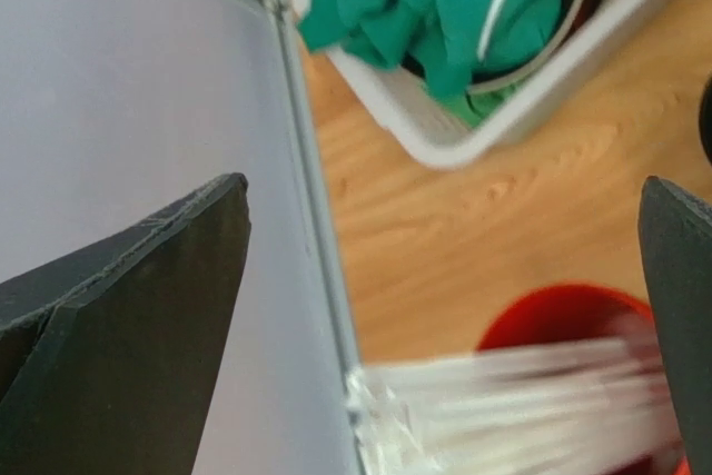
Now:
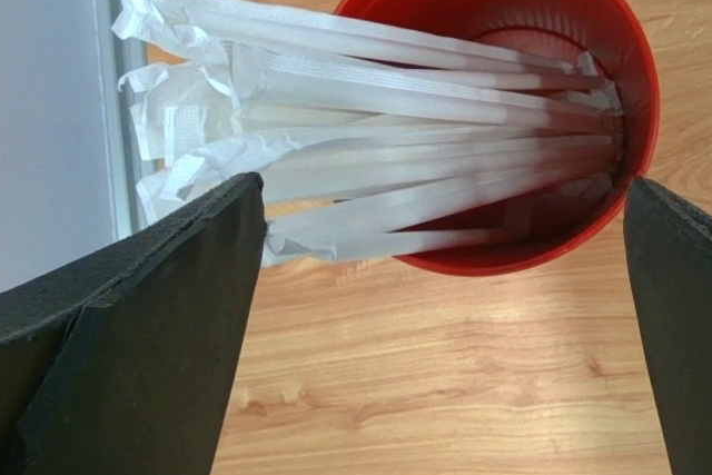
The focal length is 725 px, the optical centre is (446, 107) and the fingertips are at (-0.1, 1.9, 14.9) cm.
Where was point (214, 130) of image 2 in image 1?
[406, 457]
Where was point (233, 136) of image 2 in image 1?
[418, 459]
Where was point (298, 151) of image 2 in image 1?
[457, 462]
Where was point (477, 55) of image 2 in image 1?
[586, 353]
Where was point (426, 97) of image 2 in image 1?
[543, 407]
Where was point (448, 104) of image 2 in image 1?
[561, 406]
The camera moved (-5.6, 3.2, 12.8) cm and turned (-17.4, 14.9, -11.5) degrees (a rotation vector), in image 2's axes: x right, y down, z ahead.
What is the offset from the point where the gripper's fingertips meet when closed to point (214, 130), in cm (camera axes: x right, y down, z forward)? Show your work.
In image 1: (406, 457)
Lens distortion: too large to triangulate
Depth by eye ≈ 17.1 cm
Right of the camera = (x - centre x) · depth / focal length = (214 - 446) · 17.1 / 725 = -5.5 cm
Down from the camera = (y - centre y) · depth / focal length = (130 - 107) · 17.1 / 725 = 0.5 cm
From the fingertips = (right, down, depth) - fingertips = (-5.5, 0.5, 17.1) - (-0.1, 1.9, 14.9) = (-5.4, -1.4, 2.2) cm
Between the fingers? no
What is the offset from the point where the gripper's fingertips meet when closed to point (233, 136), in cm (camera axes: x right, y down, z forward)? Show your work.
In image 1: (418, 459)
Lens distortion: too large to triangulate
Depth by eye ≈ 16.9 cm
Right of the camera = (x - centre x) · depth / focal length = (233 - 446) · 16.9 / 725 = -5.0 cm
Down from the camera = (y - centre y) · depth / focal length = (136 - 107) · 16.9 / 725 = 0.7 cm
From the fingertips = (right, down, depth) - fingertips = (-5.0, 0.7, 16.9) - (-0.1, 1.9, 14.9) = (-4.9, -1.2, 2.0) cm
Between the fingers? no
